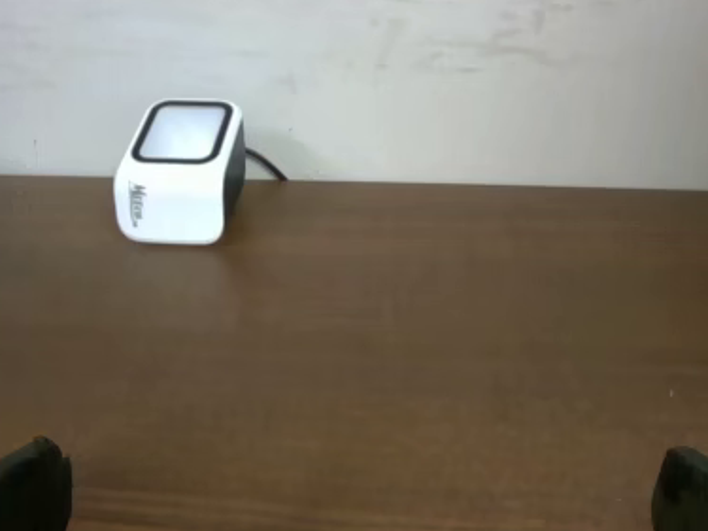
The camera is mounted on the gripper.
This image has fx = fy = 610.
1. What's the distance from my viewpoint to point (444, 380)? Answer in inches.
14.4 in
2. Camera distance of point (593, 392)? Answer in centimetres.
35.8 cm
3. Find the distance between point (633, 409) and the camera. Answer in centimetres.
34.6 cm
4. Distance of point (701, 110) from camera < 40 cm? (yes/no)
no
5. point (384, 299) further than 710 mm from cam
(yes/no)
no
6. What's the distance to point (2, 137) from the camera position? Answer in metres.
0.627 m
